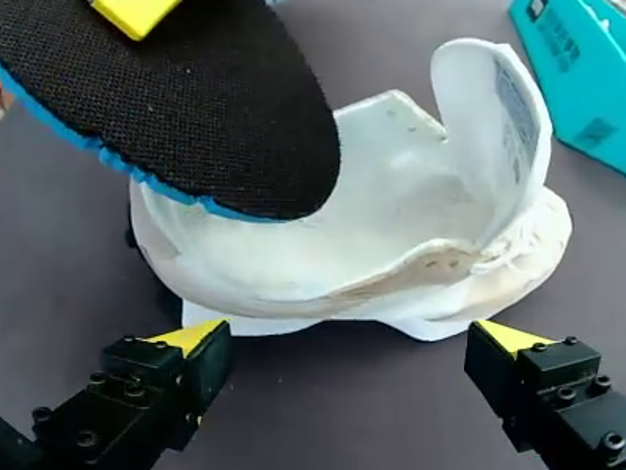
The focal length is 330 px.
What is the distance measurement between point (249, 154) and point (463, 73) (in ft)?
0.281

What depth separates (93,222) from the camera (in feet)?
0.698

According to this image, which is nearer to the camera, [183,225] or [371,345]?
[183,225]

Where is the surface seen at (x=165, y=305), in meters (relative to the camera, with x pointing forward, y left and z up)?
(0.200, 0.097, -0.047)

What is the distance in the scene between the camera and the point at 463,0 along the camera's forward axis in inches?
16.63

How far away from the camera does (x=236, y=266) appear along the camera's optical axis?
12.5 cm

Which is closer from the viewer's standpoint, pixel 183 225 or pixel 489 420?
pixel 183 225

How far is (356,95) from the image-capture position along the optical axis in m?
0.287

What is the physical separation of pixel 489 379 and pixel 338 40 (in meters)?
0.351

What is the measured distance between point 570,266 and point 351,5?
0.405m

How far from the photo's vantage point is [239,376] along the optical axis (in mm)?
189

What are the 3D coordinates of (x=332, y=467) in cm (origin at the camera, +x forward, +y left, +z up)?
(17.1, -0.7, -14.7)

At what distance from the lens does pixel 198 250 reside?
0.117 metres

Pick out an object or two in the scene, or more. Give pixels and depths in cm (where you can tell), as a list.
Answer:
- insole (156,69): 6.0 cm
- shoe (408,225)

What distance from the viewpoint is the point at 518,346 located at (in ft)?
0.263

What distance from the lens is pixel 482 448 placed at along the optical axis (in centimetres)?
17.9

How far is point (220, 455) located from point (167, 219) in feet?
0.505
